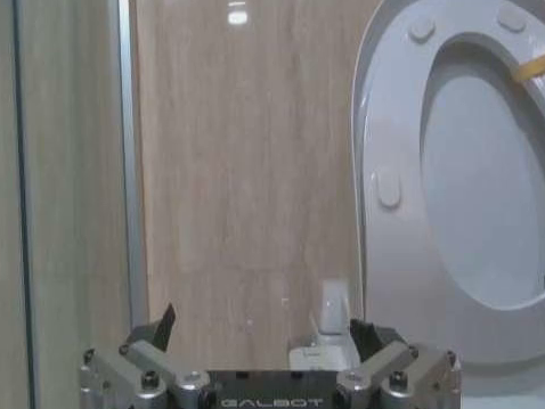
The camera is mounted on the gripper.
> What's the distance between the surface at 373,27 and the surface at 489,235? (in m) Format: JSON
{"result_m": 0.294}
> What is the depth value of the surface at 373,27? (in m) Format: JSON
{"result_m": 0.592}
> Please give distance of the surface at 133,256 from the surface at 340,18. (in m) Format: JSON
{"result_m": 0.591}
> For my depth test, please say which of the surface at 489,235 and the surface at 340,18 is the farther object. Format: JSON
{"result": "surface at 340,18"}
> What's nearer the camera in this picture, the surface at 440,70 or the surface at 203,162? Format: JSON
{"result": "surface at 440,70"}
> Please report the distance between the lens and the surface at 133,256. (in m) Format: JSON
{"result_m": 0.760}
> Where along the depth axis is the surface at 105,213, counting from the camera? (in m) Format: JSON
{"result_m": 0.727}
